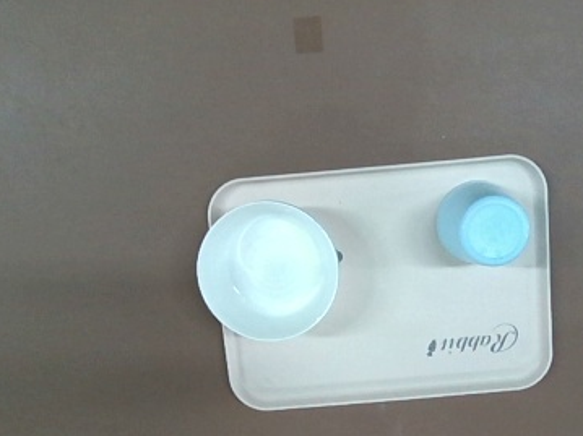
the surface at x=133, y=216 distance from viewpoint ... 60.1 centimetres
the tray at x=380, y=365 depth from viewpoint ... 58.5 centimetres
